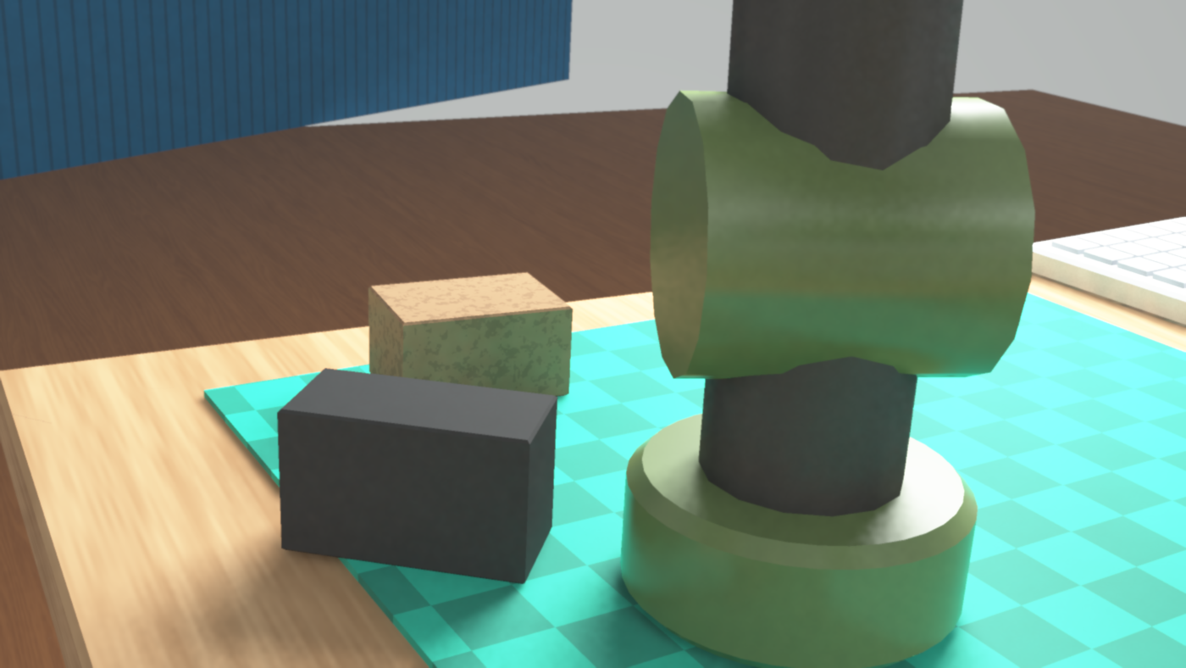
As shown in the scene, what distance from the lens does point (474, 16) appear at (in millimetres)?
5369

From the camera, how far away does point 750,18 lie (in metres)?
0.313

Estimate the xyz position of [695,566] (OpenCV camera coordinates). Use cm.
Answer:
(2.5, 5.6, 33.1)

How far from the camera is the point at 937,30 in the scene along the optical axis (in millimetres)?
305

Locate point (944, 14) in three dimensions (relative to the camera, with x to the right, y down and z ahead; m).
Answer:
(0.078, -0.071, 0.306)

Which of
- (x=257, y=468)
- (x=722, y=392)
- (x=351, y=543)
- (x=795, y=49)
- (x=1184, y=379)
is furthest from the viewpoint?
(x=1184, y=379)

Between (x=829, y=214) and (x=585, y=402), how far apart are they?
0.198 metres

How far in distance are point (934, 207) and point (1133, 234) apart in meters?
0.428

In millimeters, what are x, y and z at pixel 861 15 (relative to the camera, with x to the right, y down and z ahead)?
(58, -69, 299)

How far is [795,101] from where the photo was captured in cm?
30.8

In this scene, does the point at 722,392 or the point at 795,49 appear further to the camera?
the point at 722,392

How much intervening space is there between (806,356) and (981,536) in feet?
0.394

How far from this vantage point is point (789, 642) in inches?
12.85

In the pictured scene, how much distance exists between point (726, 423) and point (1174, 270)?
0.374 m

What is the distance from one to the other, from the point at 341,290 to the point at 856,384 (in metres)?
2.864

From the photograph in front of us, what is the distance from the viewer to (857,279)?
1.005 feet

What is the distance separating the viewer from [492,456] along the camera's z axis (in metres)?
0.355

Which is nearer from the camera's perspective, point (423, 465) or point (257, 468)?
point (423, 465)

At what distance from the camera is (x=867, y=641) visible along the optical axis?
1.074ft

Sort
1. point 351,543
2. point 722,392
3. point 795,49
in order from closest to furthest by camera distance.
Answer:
point 795,49 → point 722,392 → point 351,543

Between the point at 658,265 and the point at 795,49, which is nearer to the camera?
the point at 795,49

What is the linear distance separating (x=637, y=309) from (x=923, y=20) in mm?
301

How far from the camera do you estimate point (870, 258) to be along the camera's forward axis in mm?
306
